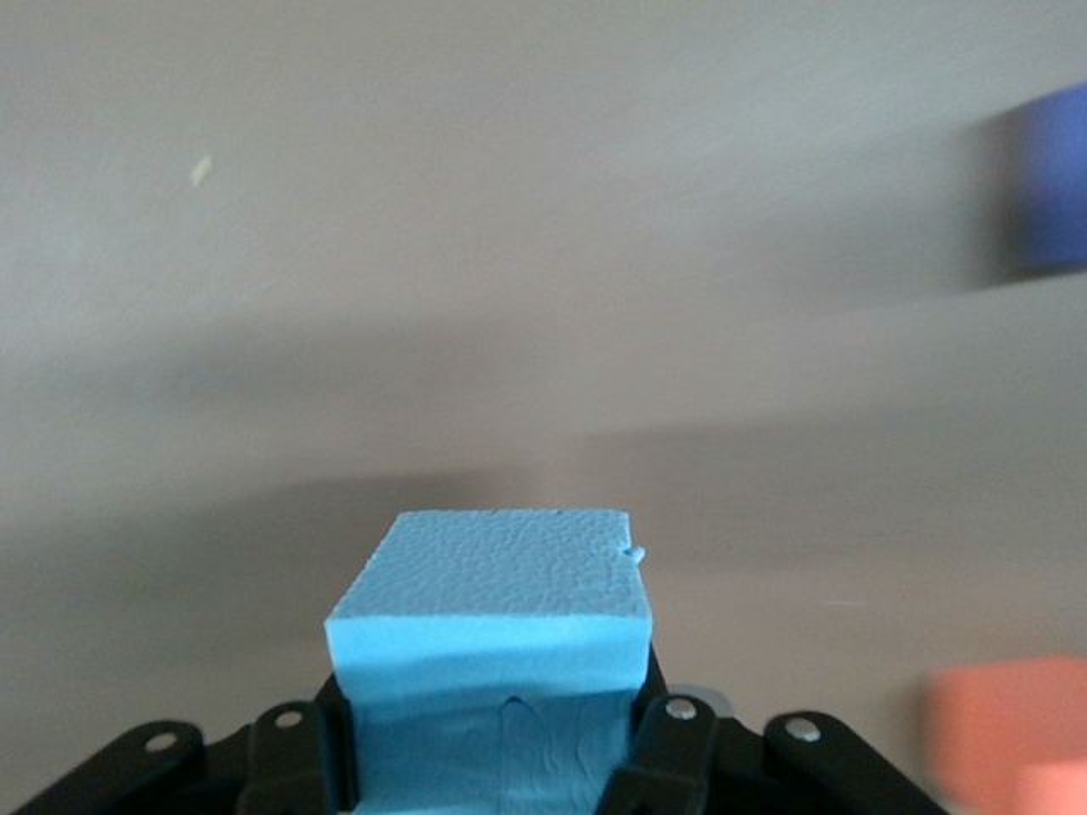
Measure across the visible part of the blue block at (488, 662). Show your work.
Real span ≈ 5.5 cm
Opposite edges: (333, 662), (646, 662)
Span in the image = 646 - 333 = 313 px
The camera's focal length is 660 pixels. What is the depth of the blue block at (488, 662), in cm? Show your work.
Depth = focal length * real span / span in the image = 660 * 5.5 / 313 = 11.6 cm
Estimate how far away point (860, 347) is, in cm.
25.1
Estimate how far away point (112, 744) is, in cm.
10.6
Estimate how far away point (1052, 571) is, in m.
0.279
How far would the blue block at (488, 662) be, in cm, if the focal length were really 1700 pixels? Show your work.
Depth = focal length * real span / span in the image = 1700 * 5.5 / 313 = 29.9 cm
